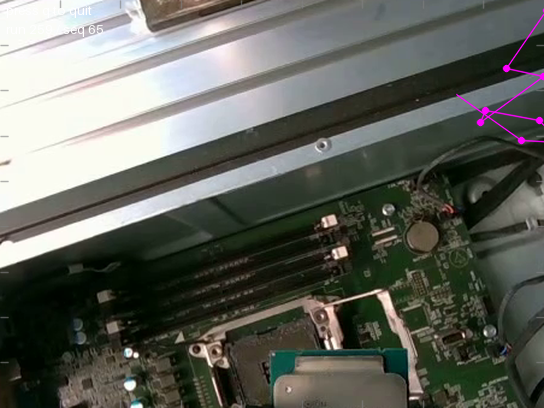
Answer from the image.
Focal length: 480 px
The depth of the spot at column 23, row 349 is 0.31 m.
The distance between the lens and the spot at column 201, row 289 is 0.31 m.
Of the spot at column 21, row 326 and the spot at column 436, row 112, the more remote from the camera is the spot at column 21, row 326.
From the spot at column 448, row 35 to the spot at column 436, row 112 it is 0.18 m.
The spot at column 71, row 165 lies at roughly 0.34 m from the camera.
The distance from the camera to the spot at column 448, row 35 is 0.32 m.
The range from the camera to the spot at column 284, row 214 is 0.31 m.
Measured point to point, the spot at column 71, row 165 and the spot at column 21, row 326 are 0.11 m apart.
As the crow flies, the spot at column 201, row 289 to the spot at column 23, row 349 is 0.12 m.
